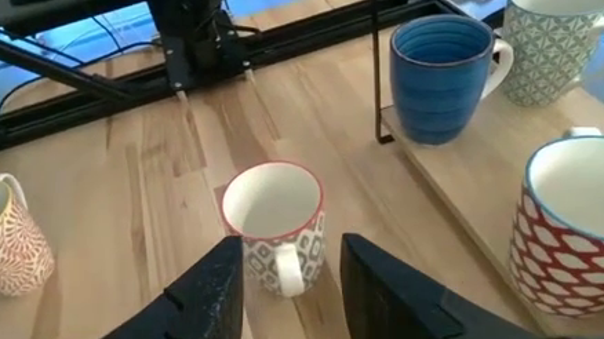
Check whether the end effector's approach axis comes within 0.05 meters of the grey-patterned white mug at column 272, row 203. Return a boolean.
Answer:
false
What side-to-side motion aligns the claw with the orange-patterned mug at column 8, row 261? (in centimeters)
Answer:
left 24.7 centimeters
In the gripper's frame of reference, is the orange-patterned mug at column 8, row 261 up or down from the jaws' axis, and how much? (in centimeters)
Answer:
down 17.4 centimeters
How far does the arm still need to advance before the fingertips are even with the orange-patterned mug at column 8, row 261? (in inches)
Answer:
11.1 inches
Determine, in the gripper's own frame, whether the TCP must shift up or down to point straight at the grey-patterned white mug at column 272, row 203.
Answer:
down
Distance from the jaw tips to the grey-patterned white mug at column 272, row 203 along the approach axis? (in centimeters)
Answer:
27.4 centimeters
